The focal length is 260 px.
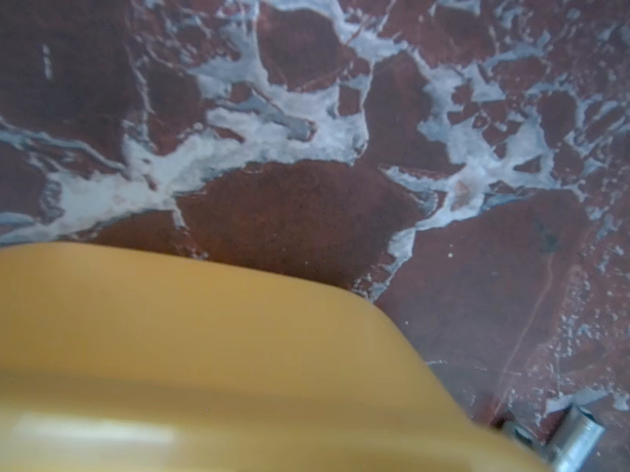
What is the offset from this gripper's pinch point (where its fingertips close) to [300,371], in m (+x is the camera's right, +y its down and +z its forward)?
(-0.010, -0.024, -0.042)

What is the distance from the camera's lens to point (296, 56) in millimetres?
76

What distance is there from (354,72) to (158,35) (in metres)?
0.054

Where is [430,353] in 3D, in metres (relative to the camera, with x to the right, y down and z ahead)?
(0.047, 0.045, 0.106)

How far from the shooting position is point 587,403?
0.121 m

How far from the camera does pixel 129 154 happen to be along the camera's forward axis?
8.0 centimetres

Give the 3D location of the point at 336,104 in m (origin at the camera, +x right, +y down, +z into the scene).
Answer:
(0.007, -0.037, 0.080)

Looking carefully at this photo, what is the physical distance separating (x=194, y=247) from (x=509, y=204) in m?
0.110

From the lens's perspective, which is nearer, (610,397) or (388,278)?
(388,278)

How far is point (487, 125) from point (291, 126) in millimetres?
65

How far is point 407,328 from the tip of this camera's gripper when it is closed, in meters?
0.034

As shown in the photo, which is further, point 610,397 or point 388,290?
point 610,397

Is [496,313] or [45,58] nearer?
[45,58]

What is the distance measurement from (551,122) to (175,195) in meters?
0.126

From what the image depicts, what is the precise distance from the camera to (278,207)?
0.086 metres

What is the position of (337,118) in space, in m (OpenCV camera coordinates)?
(0.007, -0.034, 0.081)

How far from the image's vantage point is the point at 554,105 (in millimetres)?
85

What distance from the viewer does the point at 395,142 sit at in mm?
84

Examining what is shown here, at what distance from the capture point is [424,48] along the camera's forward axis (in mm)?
78

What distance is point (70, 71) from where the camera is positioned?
0.074 m

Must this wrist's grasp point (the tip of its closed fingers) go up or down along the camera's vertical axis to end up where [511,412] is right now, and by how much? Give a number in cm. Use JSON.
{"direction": "down", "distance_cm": 2.7}

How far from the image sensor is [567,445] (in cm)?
11.5

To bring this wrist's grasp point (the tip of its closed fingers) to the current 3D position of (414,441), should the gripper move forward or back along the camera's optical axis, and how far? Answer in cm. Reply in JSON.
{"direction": "back", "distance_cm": 4.8}

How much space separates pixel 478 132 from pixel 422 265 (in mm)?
46
